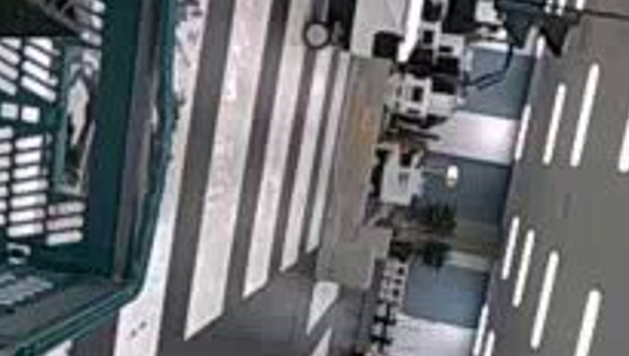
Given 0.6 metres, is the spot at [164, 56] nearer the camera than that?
Yep
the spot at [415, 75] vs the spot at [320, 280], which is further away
spot at [415, 75]
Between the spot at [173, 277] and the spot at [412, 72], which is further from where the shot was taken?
spot at [412, 72]
